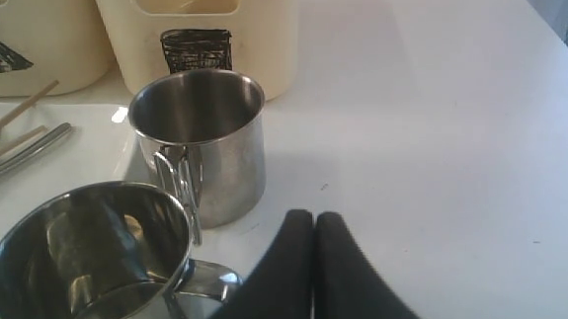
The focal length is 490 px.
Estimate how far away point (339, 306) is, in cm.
7.8
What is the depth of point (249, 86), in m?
0.357
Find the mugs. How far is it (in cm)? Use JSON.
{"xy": [202, 144], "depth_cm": 30.4}
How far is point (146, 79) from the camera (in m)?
0.475
